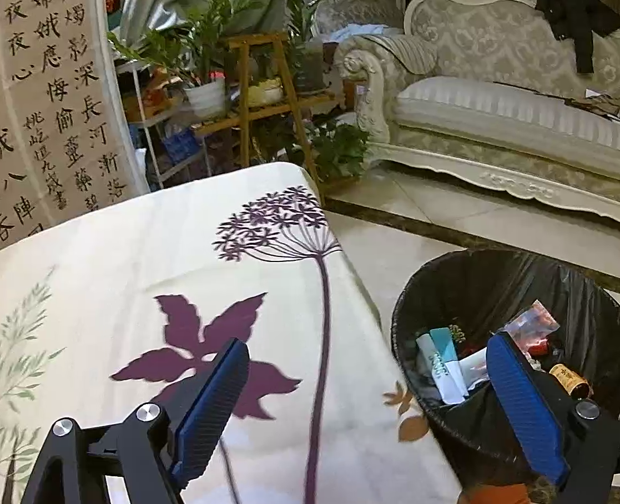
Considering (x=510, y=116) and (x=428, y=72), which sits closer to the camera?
(x=510, y=116)

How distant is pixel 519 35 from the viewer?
133.7 centimetres

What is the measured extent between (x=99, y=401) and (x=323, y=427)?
16.0 centimetres

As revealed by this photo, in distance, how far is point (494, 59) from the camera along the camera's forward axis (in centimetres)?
148.2

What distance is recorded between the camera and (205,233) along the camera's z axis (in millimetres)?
328

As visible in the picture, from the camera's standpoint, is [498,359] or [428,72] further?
[428,72]

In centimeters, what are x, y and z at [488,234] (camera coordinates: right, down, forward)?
(71.4, -7.2, 123.9)

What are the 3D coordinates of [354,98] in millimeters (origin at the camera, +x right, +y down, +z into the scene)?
(329, -1239, 2540)

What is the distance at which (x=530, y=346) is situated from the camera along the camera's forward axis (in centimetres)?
31.7

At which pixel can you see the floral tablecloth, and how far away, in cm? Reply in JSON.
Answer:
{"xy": [112, 278], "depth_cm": 29.4}

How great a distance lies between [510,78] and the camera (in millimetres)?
1473

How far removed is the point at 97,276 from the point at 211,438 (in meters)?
0.29

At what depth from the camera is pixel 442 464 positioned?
0.14 meters

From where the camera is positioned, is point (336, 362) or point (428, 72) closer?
point (336, 362)

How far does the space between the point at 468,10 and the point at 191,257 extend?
207.7 centimetres

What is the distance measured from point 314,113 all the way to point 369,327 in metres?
2.46

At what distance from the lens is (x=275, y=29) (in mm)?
1449

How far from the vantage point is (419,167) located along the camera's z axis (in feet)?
5.02
